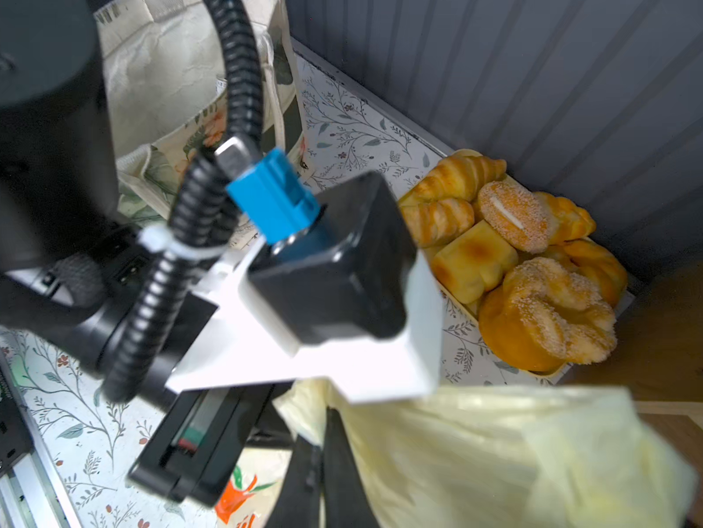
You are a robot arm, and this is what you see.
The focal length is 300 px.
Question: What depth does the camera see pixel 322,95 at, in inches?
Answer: It's about 23.0 in away.

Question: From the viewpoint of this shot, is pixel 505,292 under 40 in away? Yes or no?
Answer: Yes.

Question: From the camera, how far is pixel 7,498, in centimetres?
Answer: I'd estimate 32.9 cm.

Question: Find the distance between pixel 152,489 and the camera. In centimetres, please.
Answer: Maybe 8.9 cm.

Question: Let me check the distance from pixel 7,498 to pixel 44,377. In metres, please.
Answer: approx 0.130 m

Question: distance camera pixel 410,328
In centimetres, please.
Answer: Approximately 6.3 cm.

